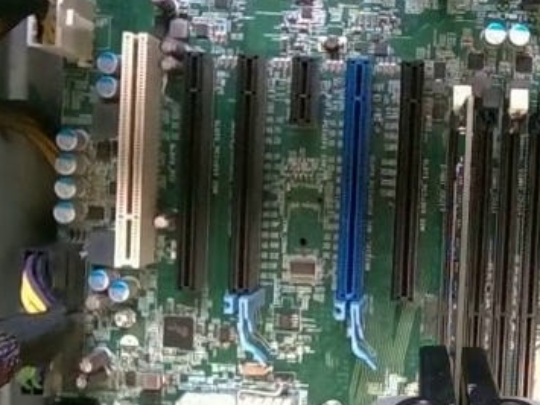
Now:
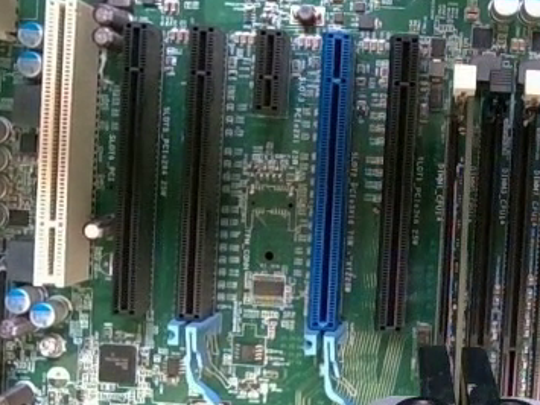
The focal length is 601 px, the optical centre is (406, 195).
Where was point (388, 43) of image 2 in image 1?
[399, 66]
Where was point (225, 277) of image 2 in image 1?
[267, 260]
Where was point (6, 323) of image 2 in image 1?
[91, 298]
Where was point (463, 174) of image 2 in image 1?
[463, 172]
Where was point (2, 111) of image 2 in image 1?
[81, 125]
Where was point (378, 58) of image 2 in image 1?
[390, 79]
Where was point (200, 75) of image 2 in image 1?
[247, 94]
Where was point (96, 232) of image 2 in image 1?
[163, 223]
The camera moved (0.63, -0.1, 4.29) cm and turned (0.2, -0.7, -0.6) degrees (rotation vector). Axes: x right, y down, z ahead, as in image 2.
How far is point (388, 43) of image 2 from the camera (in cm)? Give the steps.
Same point in image 1: (399, 66)
Lens distortion: small
Corrected for the turn = (399, 66) rotated by (-0.2, 0.7, 0.6) degrees = (408, 68)
Parallax in y = 68 - 43 = 25 px
Pixels from centre = 68 - 195 = -127 px
Depth = (focal length × move down - pixels from centre × move ahead) / parallax = (601 × (-0.1) - (-127) × 4.29) / 25 = (-60.1 - (-544.83)) / 25 = 484.73 / 25 = 19.4 cm
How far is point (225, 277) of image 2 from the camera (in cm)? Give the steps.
Same point in image 1: (267, 260)
Lens distortion: small
Corrected for the turn = (267, 260) rotated by (-0.2, 0.7, 0.6) degrees = (274, 261)
Parallax in x = 274 - 225 = 49 px
Pixels from centre = 274 - 406 = -132 px
Depth = (focal length × move right - pixels from centre × move ahead) / parallax = (601 × 0.63 - (-132) × 4.29) / 49 = (378.63 - (-566.28)) / 49 = 944.91 / 49 = 19.3 cm
